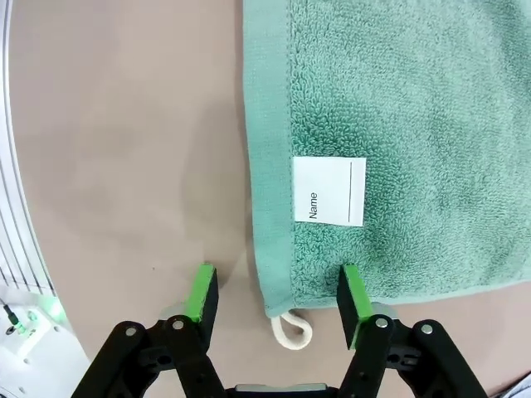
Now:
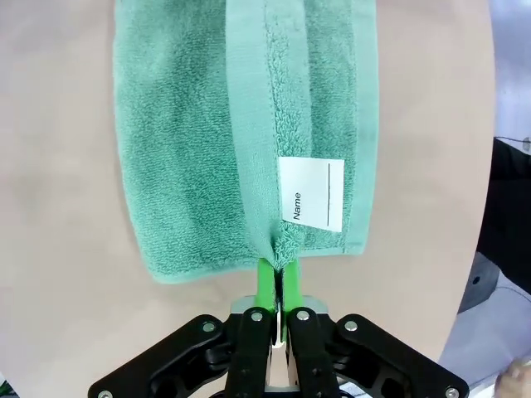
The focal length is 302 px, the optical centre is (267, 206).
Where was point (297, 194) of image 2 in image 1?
moved
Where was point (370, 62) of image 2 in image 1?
out of view
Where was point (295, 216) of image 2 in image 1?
moved
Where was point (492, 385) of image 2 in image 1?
out of view
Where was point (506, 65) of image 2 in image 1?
out of view
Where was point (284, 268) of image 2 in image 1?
moved
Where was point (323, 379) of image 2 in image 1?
on the gripper
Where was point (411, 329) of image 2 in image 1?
out of view
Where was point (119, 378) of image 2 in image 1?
on the gripper
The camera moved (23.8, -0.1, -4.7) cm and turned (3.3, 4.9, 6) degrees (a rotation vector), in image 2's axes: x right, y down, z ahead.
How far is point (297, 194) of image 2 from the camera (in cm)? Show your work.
Match in image 1: it moved, so can't triangulate
Depth ~ 14.2 cm
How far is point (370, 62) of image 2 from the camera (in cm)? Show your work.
Match in image 1: out of view, so can't triangulate
Depth ~ 18.1 cm
